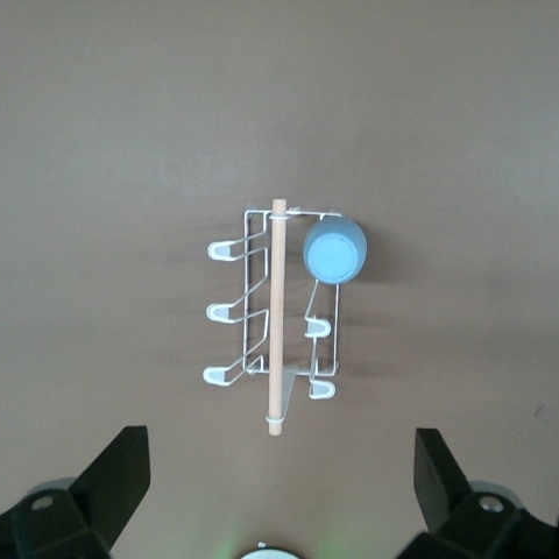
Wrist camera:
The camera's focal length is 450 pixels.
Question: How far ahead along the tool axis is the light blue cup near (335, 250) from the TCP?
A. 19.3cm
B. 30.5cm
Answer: B.

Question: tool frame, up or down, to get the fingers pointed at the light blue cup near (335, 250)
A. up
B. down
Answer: A.

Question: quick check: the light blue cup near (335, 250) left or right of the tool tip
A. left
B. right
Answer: B.

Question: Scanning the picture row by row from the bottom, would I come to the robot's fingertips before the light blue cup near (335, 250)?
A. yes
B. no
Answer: A.

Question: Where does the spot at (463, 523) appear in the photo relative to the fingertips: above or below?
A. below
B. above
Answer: A.

